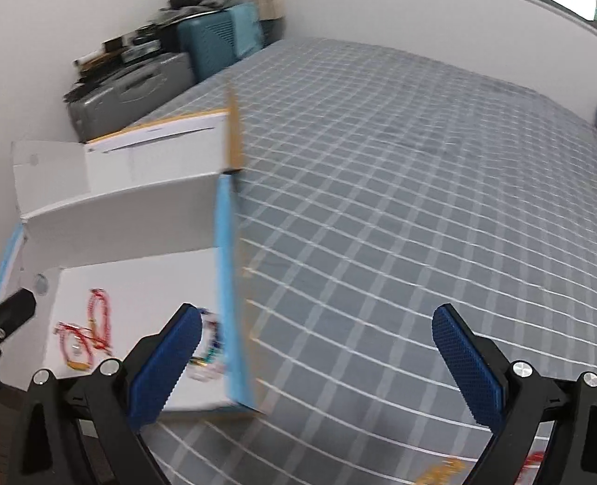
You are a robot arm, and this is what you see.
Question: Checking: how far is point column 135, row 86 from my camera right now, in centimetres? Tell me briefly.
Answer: Point column 135, row 86 appears at a camera distance of 71 cm.

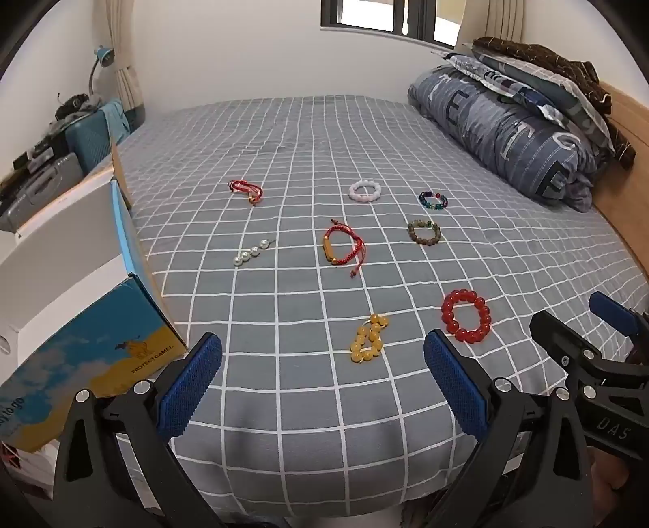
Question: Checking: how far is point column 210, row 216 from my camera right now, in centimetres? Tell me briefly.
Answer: Point column 210, row 216 appears at a camera distance of 37 cm.

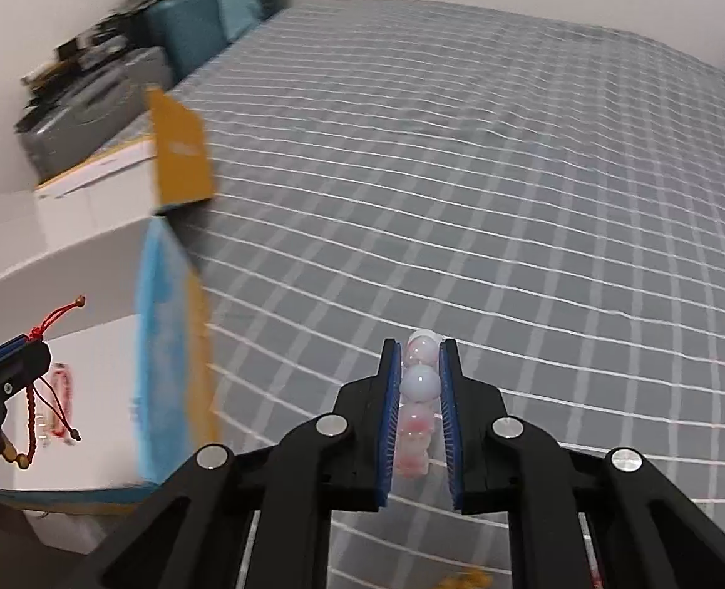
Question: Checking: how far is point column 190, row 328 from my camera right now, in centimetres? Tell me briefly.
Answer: Point column 190, row 328 appears at a camera distance of 33 cm.

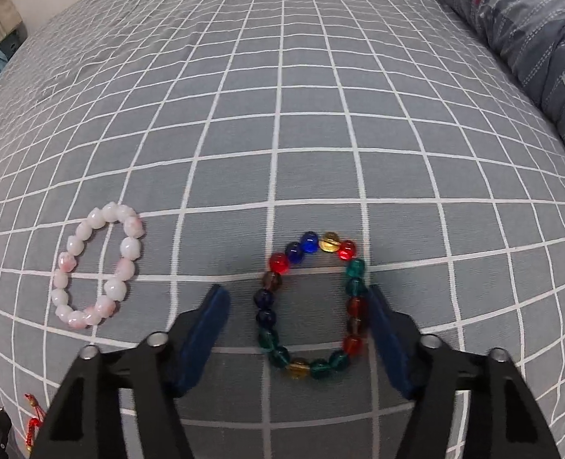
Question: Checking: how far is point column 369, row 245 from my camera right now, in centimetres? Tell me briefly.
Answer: Point column 369, row 245 appears at a camera distance of 12 cm.

